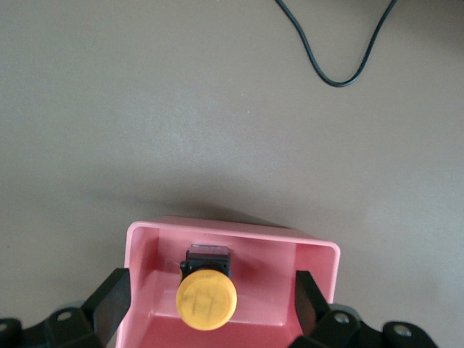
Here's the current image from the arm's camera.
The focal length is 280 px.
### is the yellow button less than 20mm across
Nope.

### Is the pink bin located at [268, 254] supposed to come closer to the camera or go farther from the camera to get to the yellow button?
Closer.

